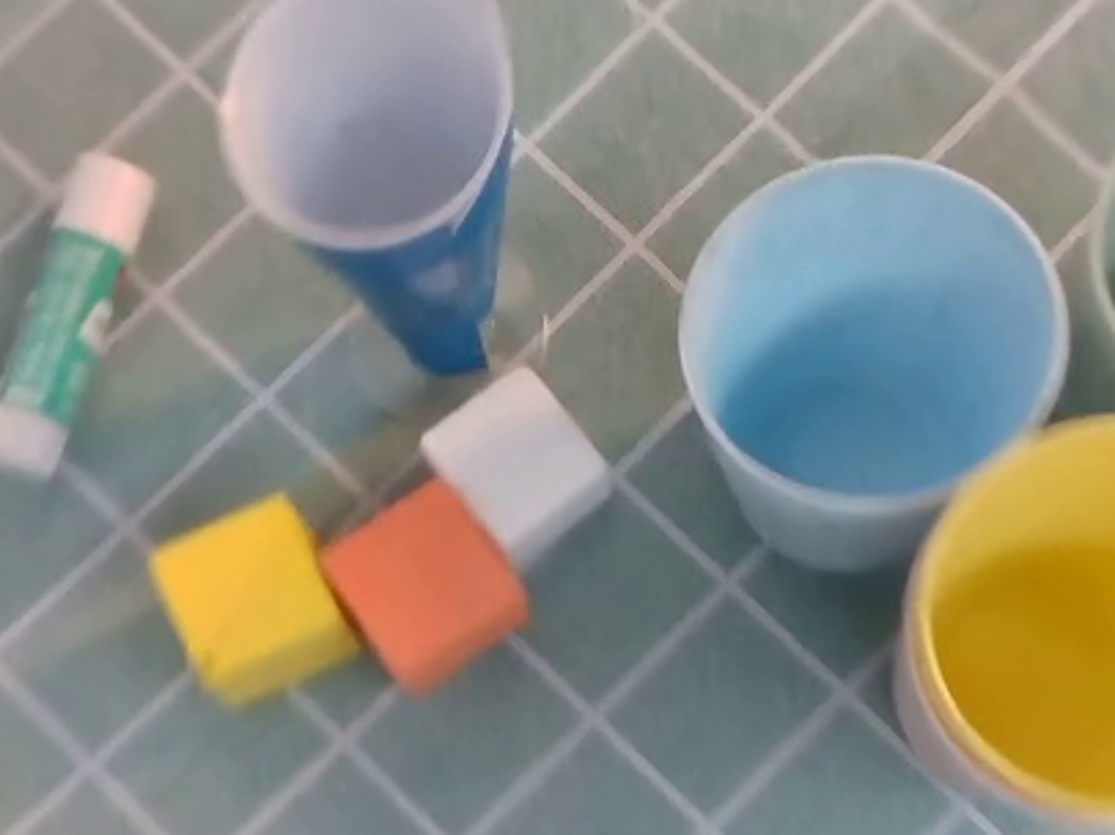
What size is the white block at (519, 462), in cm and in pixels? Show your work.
Real size ≈ 4.0 cm
Edge pixels: (466, 403), (575, 524)
Size in the image = √((575 - 466)² + (524 - 403)²) = 163 px
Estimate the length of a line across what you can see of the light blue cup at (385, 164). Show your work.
Real size ≈ 5.2 cm
Edge pixels: (224, 146), (506, 178)
Size in the image = √((506 - 224)² + (178 - 146)²) = 284 px
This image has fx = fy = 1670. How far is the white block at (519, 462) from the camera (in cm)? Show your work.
Depth = focal length × real size / size in the image = 1670 × 4.0 / 163 = 41.0 cm
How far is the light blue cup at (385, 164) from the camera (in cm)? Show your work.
Depth = focal length × real size / size in the image = 1670 × 5.2 / 284 = 30.6 cm
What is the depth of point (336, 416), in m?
0.435
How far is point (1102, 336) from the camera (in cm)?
34.6
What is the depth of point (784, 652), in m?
0.419
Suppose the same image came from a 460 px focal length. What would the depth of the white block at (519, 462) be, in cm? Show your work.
Depth = focal length × real size / size in the image = 460 × 4.0 / 163 = 11.3 cm
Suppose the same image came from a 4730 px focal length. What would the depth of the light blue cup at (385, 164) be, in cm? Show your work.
Depth = focal length × real size / size in the image = 4730 × 5.2 / 284 = 86.6 cm
